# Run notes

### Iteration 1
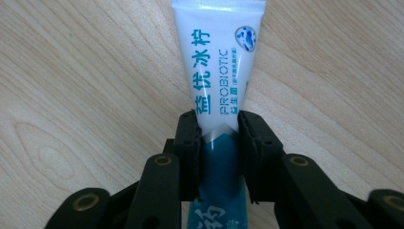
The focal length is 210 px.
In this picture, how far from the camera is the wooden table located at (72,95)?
about 11.7 centimetres


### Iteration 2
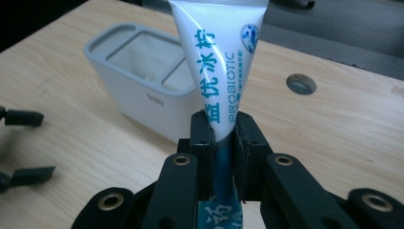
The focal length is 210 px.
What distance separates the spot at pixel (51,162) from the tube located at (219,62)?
about 30.3 centimetres

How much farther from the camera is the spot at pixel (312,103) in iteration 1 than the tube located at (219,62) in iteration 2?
3.4 centimetres


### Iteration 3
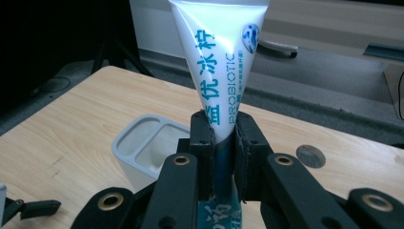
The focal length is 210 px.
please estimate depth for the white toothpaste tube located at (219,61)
about 7.8 centimetres


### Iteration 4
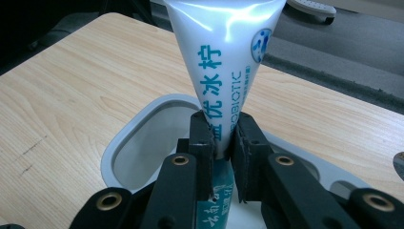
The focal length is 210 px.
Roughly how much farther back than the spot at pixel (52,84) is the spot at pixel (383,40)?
about 108.5 centimetres

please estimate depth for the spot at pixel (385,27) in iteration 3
about 101.2 centimetres

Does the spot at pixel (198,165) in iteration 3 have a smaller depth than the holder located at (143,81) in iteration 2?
yes


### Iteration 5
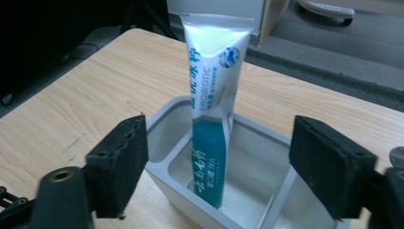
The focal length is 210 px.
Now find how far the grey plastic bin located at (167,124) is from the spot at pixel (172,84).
about 18.1 centimetres

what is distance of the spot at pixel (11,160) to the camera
about 28.7 centimetres

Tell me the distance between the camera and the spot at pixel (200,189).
about 18.7 centimetres

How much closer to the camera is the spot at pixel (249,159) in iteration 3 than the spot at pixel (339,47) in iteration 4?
126.0 centimetres

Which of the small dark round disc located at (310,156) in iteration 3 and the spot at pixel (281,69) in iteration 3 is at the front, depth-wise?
the small dark round disc located at (310,156) in iteration 3

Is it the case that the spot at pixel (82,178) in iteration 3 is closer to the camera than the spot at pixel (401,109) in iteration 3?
yes

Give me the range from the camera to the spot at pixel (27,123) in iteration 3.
about 42.5 centimetres

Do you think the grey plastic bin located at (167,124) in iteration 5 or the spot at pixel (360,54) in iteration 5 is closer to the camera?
the grey plastic bin located at (167,124) in iteration 5

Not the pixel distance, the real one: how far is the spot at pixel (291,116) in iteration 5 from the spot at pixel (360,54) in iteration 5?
about 133.4 centimetres

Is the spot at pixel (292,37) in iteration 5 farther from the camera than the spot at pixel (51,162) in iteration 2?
yes

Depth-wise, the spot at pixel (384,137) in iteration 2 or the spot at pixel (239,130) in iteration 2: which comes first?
the spot at pixel (239,130) in iteration 2

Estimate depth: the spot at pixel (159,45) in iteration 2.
about 25.8 centimetres

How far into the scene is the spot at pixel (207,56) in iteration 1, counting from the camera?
about 8.3 centimetres

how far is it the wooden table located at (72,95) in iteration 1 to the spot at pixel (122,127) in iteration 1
about 3.4 centimetres

